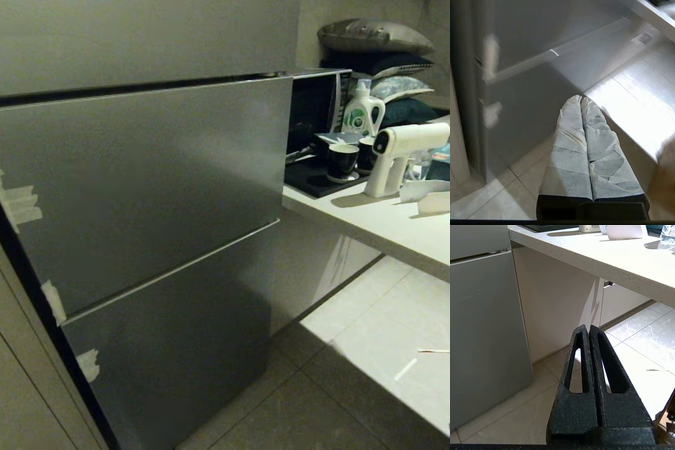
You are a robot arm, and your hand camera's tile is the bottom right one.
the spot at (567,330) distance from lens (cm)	147
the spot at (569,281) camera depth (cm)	126
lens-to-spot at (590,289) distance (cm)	143
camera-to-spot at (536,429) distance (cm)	109
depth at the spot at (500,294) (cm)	87
